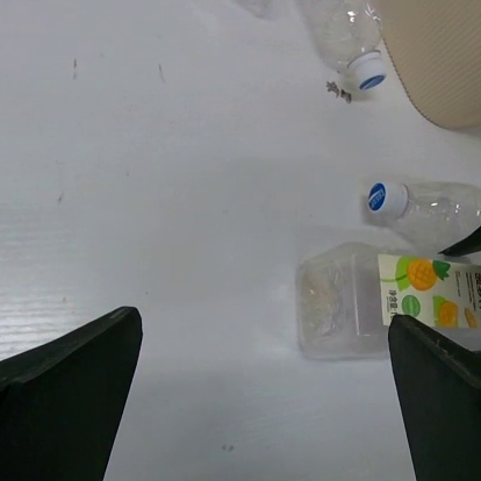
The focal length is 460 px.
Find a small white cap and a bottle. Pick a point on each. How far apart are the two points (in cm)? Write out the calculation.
Small white cap: pixel (367, 73), depth ≈ 41.0 cm
Bottle: pixel (339, 15), depth ≈ 41.8 cm
Gap across the image ≈ 6.2 cm
Depth gap = 41.8 − 41.0 = 0.8 cm
Total distance = √(gap across the image² + depth gap²) = √(6.2² + 0.8²) = 6.3 cm
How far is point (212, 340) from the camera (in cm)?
33.9
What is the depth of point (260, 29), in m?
0.414
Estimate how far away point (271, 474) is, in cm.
34.0
